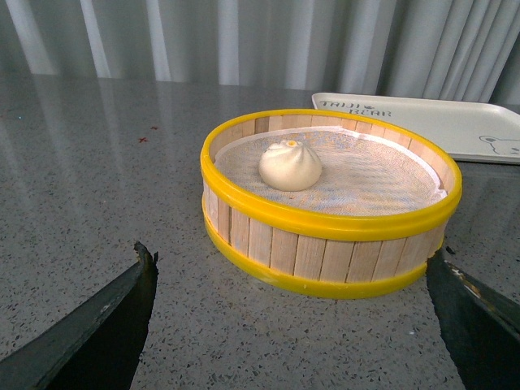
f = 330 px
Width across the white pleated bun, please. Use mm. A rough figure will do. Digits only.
57
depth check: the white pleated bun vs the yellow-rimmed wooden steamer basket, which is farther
white pleated bun
